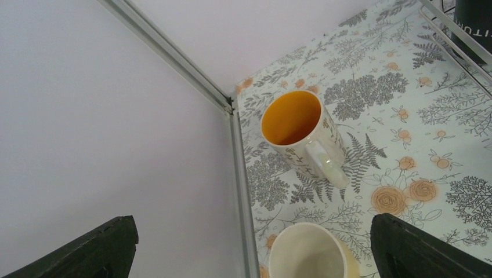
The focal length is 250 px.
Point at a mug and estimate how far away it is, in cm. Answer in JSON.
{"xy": [318, 145], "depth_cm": 29.6}
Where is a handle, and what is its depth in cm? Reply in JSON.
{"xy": [333, 173], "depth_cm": 28.9}
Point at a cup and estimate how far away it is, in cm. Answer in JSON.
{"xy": [310, 254], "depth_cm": 32.0}
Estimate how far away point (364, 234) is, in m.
0.320
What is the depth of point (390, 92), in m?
0.392
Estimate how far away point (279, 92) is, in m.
0.527
